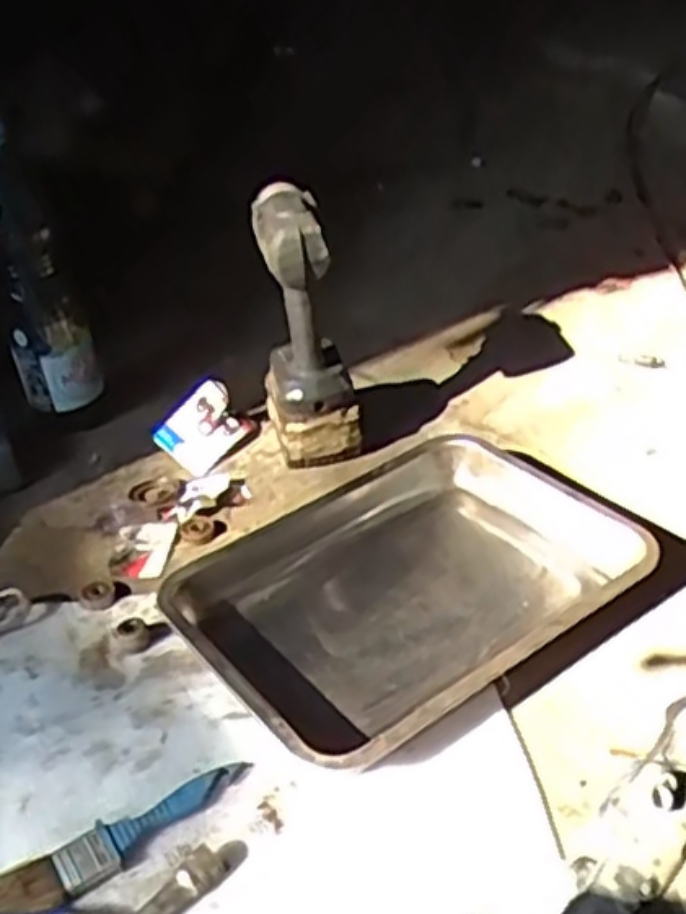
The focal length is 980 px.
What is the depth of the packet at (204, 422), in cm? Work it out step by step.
Endpoints: (159, 448), (224, 383)
Physical size ~ 9.8 cm
Size in pixels = sqrt((224 - 159)**2 + (448 - 383)**2) = 92 px
Distance from the camera = focal length * physical size / size in pixels = 980 * 9.8 / 92 = 104.4 cm
